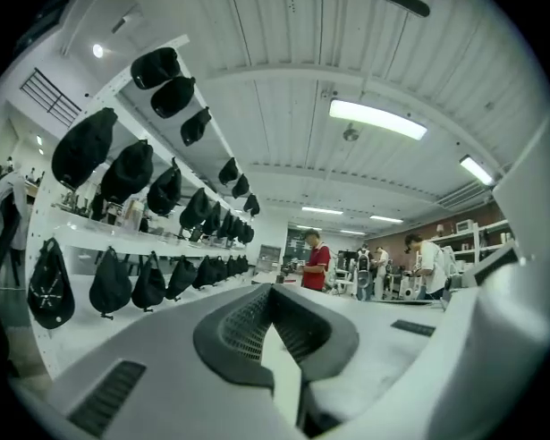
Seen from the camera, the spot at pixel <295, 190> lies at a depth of 3.87 m.
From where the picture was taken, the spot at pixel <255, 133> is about 2.02 m away.
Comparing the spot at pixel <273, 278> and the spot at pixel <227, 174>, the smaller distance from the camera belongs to the spot at pixel <227, 174>.
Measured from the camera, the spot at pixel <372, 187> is 2.53 m away.
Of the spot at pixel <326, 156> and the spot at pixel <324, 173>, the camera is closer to the spot at pixel <326, 156>.
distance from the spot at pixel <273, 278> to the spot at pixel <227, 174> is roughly 1.75 m
